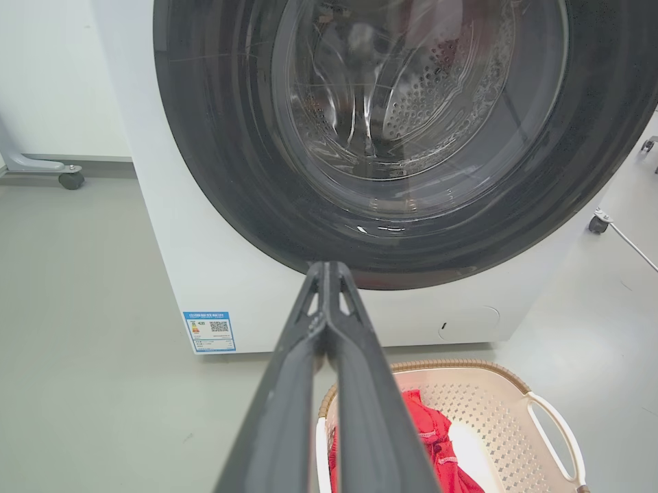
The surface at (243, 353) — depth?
23.1in
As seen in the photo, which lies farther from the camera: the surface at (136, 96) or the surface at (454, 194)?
The surface at (454, 194)
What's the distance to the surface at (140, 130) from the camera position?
13.6in
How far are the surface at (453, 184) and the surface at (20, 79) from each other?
42.5in
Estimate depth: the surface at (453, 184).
16.8in
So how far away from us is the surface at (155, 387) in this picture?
20.3in
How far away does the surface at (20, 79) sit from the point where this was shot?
32.3in
